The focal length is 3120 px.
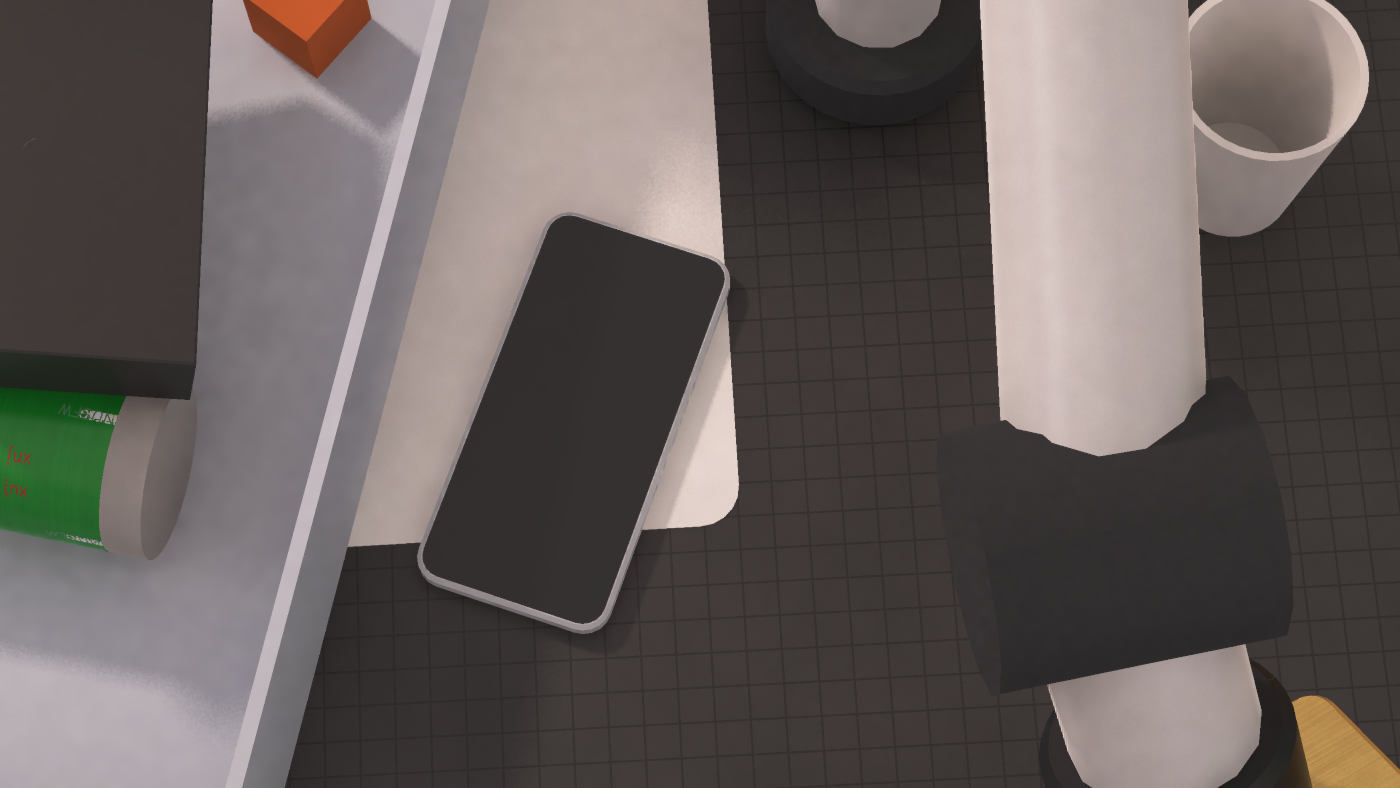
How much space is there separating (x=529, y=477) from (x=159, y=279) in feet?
0.510

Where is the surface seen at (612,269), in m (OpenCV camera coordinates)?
(-0.033, -0.047, 1.166)

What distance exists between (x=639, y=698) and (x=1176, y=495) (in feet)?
1.441

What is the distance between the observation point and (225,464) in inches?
45.19

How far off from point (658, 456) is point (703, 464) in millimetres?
18

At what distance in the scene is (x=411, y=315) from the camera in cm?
117.0

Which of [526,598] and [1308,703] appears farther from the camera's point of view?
[526,598]

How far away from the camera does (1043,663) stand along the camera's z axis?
2.357ft

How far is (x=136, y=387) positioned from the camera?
108.5 centimetres

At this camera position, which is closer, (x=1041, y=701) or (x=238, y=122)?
(x=1041, y=701)

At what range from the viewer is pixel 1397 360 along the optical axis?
3.810 feet

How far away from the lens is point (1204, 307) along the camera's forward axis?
3.835 ft

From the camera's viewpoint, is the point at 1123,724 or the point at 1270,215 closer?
the point at 1123,724

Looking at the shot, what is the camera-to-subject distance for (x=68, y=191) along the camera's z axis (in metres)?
1.085

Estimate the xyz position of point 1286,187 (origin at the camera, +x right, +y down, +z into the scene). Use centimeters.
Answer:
(21.1, -7.4, 112.2)

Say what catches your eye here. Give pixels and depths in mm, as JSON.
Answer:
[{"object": "cup", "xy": [1268, 103], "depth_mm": 1170}]

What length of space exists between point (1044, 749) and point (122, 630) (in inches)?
17.61

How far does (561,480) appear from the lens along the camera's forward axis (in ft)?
3.737
